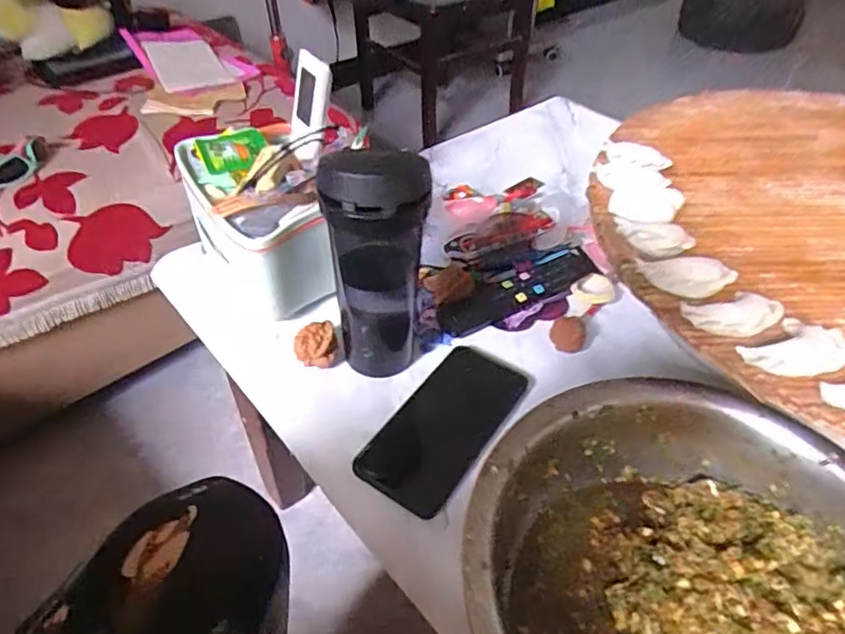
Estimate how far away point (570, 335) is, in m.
0.543
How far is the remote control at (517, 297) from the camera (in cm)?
61.2
